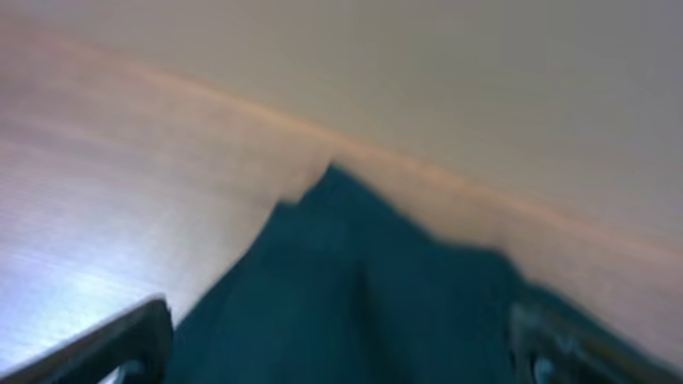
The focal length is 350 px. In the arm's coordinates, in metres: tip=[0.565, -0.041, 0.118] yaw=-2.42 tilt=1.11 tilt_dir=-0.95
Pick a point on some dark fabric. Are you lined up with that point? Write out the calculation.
Dark fabric: pixel (352, 302)
Going straight down, the gripper lands at: (294, 383)
Error right in the picture ≈ 0.034 m
Error up in the picture ≈ 0.048 m
Picture right, in the arm's axes = (cos(yaw), sin(yaw)) = (cos(-2.42), sin(-2.42)) = (-0.751, -0.661)
Picture up, in the arm's axes = (-sin(yaw), cos(yaw)) = (0.661, -0.751)
Move = error right × picture right + error up × picture up = 0.034 × (-0.751, -0.661) + 0.048 × (0.661, -0.751) = (0.006, -0.059) m
Goal = tip + move = (0.565, -0.041) + (0.006, -0.059) = (0.571, -0.100) m
Distance to move = √(0.006² + (-0.059)²) = 0.059 m
Lined up (within 0.02 m)? 0.059 ≥ 0.02, so no
